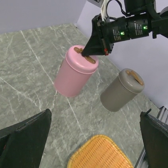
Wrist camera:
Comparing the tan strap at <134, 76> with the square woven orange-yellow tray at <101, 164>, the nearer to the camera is the square woven orange-yellow tray.
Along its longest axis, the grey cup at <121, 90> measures 7 inches.
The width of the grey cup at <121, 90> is 4 inches.
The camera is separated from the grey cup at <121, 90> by 22 inches.
